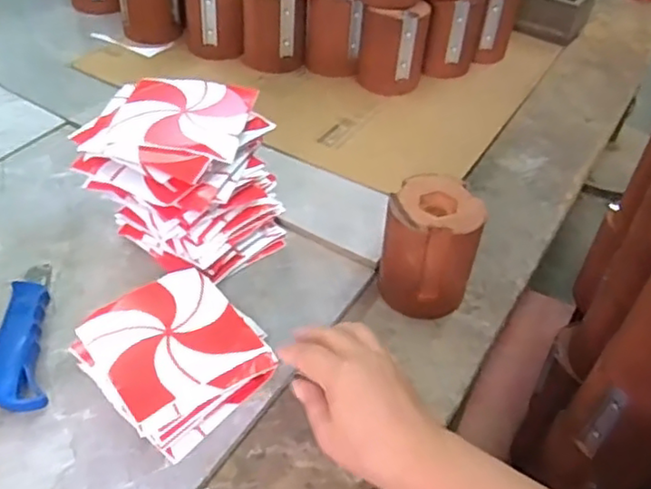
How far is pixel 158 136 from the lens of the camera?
495 millimetres

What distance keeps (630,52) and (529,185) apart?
1.417ft

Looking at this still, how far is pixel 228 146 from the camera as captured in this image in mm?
495

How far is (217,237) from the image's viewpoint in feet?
1.758

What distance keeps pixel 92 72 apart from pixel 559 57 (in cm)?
65.2

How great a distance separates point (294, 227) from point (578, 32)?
0.644m

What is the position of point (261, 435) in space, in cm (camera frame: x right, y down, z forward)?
(-4.7, 14.1, 46.9)

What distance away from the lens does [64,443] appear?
17.17 inches

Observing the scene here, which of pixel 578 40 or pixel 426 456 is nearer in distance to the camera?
pixel 426 456

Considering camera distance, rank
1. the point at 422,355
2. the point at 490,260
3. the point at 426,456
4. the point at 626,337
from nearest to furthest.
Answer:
the point at 426,456 → the point at 626,337 → the point at 422,355 → the point at 490,260

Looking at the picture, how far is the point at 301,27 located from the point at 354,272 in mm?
386

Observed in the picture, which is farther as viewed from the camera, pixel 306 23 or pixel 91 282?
pixel 306 23

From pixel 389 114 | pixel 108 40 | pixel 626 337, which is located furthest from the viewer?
pixel 108 40

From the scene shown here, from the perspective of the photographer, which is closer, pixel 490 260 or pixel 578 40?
pixel 490 260

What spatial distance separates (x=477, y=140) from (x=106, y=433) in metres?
0.515

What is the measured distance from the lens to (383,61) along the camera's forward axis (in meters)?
0.778

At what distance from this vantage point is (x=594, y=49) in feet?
3.138

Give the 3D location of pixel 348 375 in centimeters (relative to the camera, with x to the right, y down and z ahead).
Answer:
(1.4, 7.9, 38.6)

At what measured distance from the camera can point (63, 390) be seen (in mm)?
466

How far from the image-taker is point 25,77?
2.542ft

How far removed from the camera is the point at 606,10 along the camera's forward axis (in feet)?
3.499

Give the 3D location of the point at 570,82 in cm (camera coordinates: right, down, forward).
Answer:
(33.8, -22.3, 87.7)

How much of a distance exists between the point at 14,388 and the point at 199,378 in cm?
12.9
